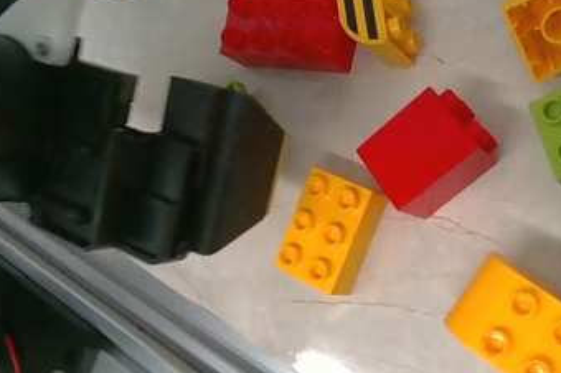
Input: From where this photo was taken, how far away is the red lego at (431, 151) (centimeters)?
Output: About 24.3 cm.
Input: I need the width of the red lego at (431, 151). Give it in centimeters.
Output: About 4.4 cm.
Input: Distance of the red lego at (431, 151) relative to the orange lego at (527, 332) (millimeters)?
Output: About 75 mm.
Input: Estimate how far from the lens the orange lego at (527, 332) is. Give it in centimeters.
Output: About 21.4 cm.
